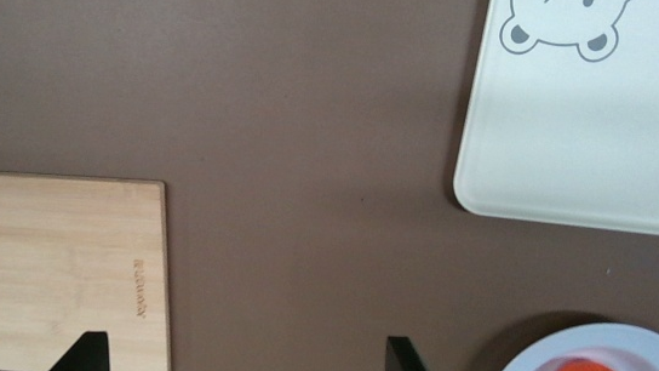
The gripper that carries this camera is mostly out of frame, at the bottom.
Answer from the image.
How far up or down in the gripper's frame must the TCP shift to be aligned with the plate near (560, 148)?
Up: 2.8 inches

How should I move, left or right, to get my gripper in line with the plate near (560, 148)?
Right

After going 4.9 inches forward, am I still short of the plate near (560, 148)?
Yep

